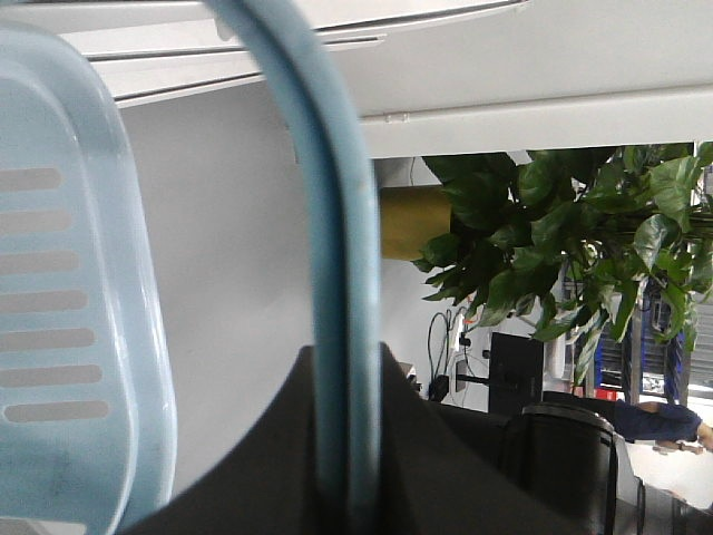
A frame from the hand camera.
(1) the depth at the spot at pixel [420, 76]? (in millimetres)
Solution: 1422 millimetres
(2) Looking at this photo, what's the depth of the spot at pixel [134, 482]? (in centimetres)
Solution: 22.8 centimetres
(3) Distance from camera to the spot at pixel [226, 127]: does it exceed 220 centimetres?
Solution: no
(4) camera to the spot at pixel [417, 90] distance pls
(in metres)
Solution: 1.436 metres
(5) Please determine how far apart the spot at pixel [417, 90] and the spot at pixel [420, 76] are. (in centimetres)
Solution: 3.7 centimetres
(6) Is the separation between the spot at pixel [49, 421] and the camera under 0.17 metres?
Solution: no
